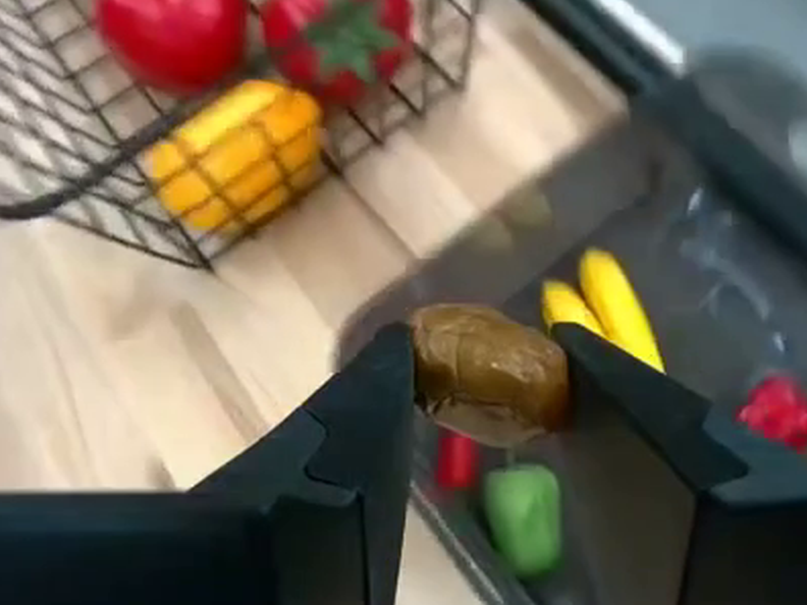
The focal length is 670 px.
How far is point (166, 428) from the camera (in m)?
0.283
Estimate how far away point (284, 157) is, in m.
0.286
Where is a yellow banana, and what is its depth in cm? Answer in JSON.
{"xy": [608, 290], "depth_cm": 27.4}
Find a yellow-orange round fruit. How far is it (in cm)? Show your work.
Position in the image: (245, 145)
Opposite edges: (170, 211), (316, 104)
Apparent span = √((316 − 170)² + (211 − 104)²) = 181 px
Actual span ≈ 7.7 cm
Distance = focal length × actual span ÷ apparent span = 670 × 7.7 ÷ 181 = 28.5 cm
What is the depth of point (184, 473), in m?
0.275
